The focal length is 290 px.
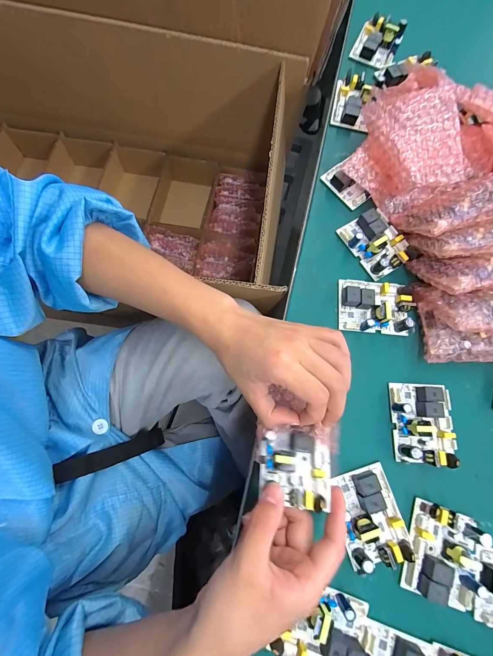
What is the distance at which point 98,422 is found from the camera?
1.251 ft

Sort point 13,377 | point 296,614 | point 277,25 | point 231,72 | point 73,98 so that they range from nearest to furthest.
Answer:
1. point 296,614
2. point 13,377
3. point 277,25
4. point 231,72
5. point 73,98

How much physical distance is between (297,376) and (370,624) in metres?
0.25

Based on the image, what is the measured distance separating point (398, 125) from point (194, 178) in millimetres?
453

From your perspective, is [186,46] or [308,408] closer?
[308,408]

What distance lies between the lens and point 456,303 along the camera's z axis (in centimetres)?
30.3

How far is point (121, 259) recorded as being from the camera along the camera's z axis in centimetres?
28.3

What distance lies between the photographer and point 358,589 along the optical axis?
0.899 feet

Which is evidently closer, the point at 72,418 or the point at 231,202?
the point at 72,418

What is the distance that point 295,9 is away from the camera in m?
0.40

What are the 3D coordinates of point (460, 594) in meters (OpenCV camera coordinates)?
(0.199, 0.251, 0.278)

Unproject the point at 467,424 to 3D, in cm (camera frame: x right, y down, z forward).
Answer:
(23.9, 10.5, 32.3)

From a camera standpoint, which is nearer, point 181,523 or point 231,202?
point 181,523

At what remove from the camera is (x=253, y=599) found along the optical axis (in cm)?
19.5

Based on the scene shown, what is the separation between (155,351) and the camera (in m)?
0.36

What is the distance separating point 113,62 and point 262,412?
0.62 meters

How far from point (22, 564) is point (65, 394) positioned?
18.0 centimetres

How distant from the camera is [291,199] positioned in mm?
829

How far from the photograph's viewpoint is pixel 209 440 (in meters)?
0.49

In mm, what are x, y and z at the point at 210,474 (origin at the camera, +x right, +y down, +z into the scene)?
(-61, 241, 469)

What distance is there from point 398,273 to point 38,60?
0.67m

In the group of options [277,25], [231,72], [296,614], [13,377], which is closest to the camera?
[296,614]

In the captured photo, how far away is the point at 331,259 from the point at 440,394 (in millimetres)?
192
